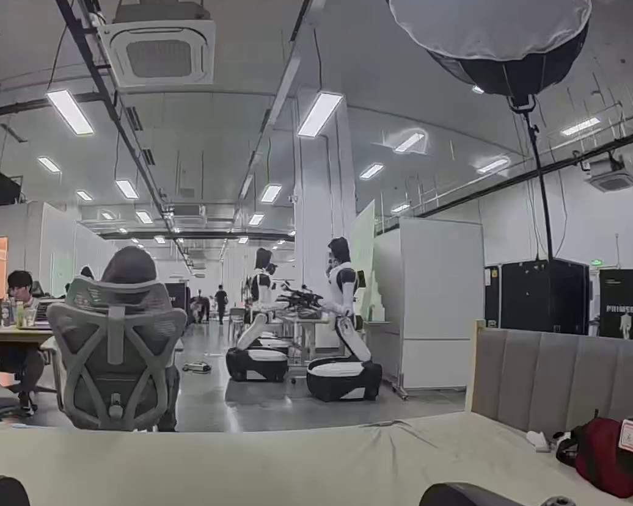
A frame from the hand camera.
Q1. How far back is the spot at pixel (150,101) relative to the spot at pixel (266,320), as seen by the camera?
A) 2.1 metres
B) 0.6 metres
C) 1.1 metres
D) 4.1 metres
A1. A

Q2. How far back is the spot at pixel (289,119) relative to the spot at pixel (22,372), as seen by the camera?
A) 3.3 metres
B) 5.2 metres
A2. B

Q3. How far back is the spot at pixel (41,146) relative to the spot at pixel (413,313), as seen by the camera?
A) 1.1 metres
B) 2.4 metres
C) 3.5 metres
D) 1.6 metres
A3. B

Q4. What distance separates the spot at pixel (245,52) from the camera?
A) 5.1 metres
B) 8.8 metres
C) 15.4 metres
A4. A

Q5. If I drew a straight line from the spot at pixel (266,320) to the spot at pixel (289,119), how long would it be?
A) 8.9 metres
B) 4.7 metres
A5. B

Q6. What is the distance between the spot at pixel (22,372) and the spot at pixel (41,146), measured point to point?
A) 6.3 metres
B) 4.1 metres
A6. A

